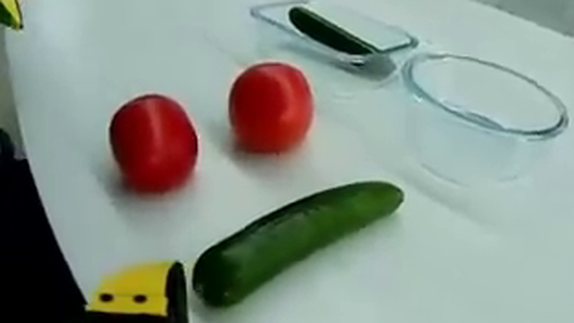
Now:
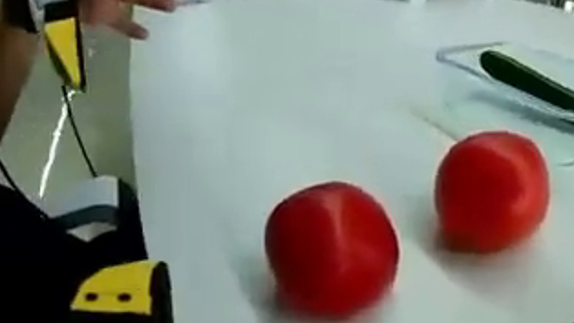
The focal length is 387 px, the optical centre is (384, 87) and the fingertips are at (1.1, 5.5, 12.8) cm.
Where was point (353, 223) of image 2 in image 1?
[165, 122]
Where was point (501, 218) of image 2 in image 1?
[273, 125]
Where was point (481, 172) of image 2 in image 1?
[259, 91]
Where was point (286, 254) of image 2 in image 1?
[120, 143]
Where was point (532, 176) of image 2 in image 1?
[297, 95]
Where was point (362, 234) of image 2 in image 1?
[171, 130]
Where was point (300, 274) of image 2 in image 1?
[129, 157]
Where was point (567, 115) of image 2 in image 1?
[347, 57]
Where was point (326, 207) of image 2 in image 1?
[147, 111]
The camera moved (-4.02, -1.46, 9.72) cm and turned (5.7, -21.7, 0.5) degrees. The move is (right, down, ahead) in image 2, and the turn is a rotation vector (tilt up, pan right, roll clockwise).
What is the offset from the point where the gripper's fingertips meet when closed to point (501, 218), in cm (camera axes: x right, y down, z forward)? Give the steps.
Same point in image 1: (273, 125)
Lens distortion: too large to triangulate
Depth ≈ 19.7 cm
Right of the camera ≈ 6.4 cm
Down from the camera ≈ 7.2 cm
From the fingertips = (right, down, depth) - fingertips = (6.4, 7.2, 19.7) - (1.1, 5.5, 12.8) = (5.3, 1.7, 6.9) cm
Would closing now pinch that exact spot? no
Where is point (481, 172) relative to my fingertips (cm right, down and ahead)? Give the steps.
Same point in image 1: (259, 91)
Lens distortion: too large to triangulate
Depth ≈ 20.7 cm
Right of the camera ≈ 5.4 cm
Down from the camera ≈ 4.8 cm
From the fingertips = (right, down, depth) - fingertips = (5.4, 4.8, 20.7) - (1.1, 5.5, 12.8) = (4.3, -0.7, 7.9) cm
Would closing now pinch that exact spot? no
